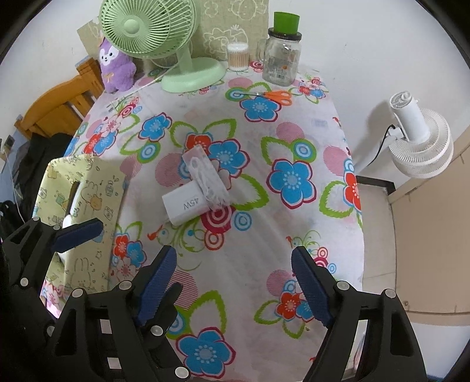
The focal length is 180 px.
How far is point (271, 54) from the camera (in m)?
0.293
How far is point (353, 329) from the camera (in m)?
0.044
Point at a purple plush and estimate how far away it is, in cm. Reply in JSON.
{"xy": [118, 68], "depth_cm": 33.3}
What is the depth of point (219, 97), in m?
0.350
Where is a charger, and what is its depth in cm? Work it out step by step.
Position in the image: (185, 203)
Opposite edges: (166, 211), (203, 194)
Size in the image = √((203 - 166)² + (211 - 194)²) = 41 px
Actual size ≈ 5.6 cm
Depth = focal length · actual size / size in the image = 180 · 5.6 / 41 = 24.6 cm
